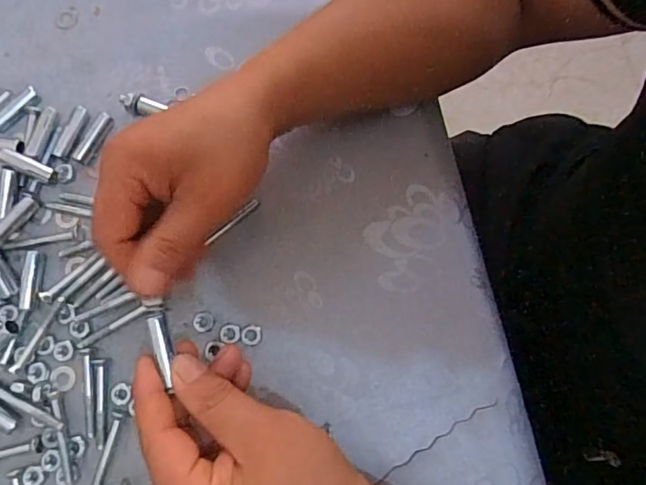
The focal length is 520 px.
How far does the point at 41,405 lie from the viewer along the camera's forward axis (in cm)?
33.0

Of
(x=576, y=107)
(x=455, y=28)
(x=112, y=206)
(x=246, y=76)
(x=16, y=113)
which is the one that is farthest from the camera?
(x=576, y=107)

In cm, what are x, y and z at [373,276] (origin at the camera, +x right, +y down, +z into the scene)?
(3.4, 2.3, 35.6)

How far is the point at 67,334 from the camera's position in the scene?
0.34m

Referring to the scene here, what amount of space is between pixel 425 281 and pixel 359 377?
78 millimetres

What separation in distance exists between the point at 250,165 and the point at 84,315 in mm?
157

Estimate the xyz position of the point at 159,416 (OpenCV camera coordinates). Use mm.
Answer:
(-80, 85, 255)

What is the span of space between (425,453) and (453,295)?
103 mm

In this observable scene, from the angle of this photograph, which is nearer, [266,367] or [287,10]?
[266,367]

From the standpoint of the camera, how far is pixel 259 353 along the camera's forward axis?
34.3cm

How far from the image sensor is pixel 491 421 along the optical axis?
1.100 ft

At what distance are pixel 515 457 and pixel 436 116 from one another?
235mm

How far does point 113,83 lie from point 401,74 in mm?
211

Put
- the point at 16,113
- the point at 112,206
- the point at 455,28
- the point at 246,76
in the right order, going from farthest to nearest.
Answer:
the point at 16,113
the point at 455,28
the point at 246,76
the point at 112,206

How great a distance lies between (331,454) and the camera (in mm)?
262

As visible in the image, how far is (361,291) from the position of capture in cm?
35.4

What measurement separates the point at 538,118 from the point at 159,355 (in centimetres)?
51.6

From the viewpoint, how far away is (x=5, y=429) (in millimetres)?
330

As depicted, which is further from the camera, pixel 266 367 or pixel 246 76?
pixel 266 367

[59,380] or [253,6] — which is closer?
[59,380]

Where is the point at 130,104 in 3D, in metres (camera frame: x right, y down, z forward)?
(-0.137, -0.098, 0.371)

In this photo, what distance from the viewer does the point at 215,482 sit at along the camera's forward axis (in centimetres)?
23.9

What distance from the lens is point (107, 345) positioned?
13.57 inches
